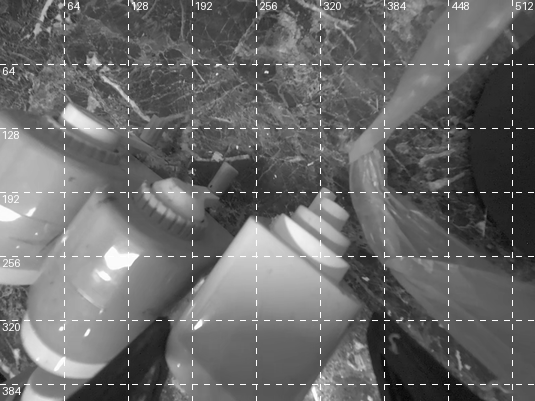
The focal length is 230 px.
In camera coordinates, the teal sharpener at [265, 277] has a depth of 7.9 centimeters.
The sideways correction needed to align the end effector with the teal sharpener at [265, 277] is 0.3 centimeters to the left.
